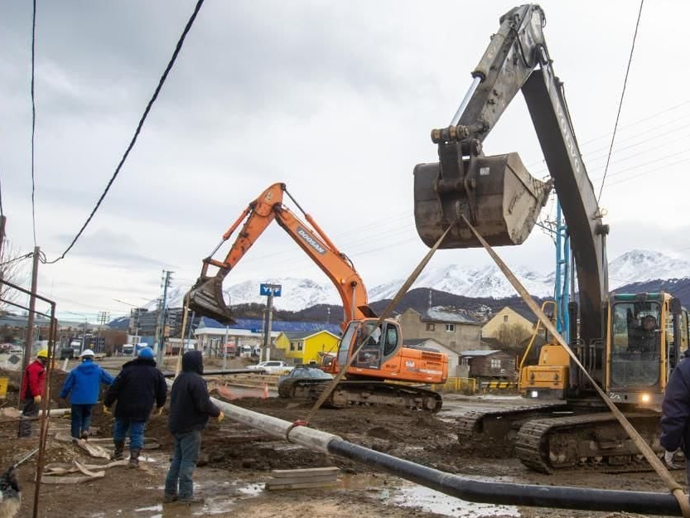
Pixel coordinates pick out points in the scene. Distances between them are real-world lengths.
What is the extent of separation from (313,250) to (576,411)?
9.11 m

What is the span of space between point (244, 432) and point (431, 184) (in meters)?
7.33

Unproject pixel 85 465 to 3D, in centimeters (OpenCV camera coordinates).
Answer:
(-323, 257, 817)

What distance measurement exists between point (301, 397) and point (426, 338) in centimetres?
5618

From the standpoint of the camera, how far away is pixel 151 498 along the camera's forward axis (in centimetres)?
689

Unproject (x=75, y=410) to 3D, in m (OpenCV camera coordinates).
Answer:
(-4.13, 2.33, 10.07)

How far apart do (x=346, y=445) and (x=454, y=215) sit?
2308 mm

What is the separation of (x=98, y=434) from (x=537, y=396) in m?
7.62

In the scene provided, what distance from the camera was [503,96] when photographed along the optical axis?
7.10m

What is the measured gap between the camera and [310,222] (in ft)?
58.2

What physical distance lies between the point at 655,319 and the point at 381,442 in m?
4.63

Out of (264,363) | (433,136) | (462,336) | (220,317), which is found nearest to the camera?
(433,136)

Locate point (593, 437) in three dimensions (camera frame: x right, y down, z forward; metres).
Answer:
(3.61, 2.59, 9.30)

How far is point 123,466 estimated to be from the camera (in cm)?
843

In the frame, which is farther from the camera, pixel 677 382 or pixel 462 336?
pixel 462 336

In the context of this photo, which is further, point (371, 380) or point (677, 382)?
point (371, 380)

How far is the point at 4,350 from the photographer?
108ft

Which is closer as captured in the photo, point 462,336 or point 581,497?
point 581,497

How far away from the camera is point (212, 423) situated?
12.5m

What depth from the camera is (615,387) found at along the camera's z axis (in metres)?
9.24

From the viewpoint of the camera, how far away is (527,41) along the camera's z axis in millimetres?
7632

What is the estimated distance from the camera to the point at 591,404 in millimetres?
9938

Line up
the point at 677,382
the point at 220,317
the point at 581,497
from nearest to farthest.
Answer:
the point at 581,497 → the point at 677,382 → the point at 220,317
